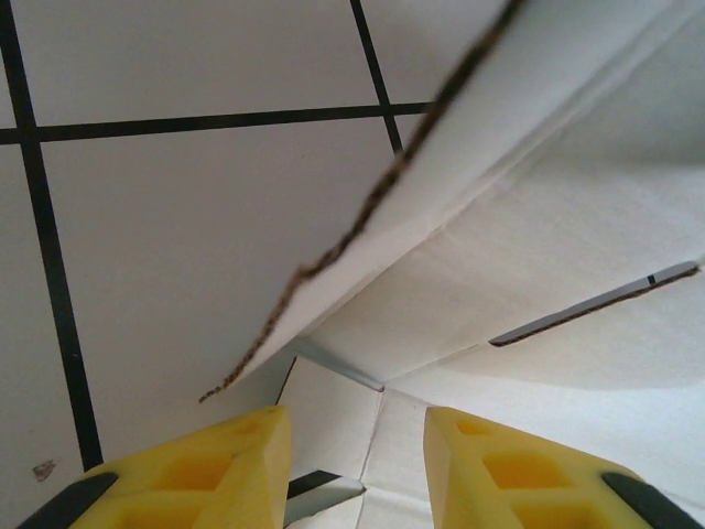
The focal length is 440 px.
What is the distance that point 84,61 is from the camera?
111mm

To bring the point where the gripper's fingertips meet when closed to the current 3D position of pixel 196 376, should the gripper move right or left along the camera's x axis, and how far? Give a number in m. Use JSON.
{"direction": "left", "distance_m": 0.039}

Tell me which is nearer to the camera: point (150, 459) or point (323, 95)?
point (150, 459)

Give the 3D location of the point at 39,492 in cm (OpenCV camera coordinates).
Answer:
(-6.6, 4.8, 9.2)

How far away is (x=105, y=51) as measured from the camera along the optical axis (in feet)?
0.373

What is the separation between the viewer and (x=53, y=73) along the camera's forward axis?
108 mm

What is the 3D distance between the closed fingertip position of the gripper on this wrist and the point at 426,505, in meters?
0.048

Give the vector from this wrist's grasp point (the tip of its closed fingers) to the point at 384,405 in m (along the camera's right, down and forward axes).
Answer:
(0.008, 0.005, 0.029)

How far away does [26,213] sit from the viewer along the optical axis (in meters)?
0.100

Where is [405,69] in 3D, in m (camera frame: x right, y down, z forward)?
(0.019, -0.068, 0.149)

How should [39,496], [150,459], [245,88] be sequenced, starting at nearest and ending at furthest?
[150,459] < [39,496] < [245,88]

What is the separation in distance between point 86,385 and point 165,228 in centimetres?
4.1

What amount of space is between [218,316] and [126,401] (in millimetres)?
28

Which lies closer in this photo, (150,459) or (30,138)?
(150,459)

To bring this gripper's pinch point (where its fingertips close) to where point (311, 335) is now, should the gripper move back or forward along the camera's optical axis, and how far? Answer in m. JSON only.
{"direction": "forward", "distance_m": 0.025}

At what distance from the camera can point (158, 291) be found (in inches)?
4.24

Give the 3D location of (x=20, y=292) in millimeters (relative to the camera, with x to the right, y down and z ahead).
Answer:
(-74, 6, 97)

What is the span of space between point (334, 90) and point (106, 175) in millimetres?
71

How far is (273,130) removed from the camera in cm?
12.7

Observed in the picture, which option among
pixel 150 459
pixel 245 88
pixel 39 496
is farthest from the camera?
pixel 245 88

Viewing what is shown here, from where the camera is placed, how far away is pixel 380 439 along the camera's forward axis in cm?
12.1

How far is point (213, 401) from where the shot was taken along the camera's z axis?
0.107m

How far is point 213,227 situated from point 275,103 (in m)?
0.043

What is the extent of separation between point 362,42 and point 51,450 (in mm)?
144

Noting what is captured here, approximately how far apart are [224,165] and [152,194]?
0.067ft

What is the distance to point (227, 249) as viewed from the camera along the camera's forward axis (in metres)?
0.116

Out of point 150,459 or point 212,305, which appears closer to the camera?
point 150,459
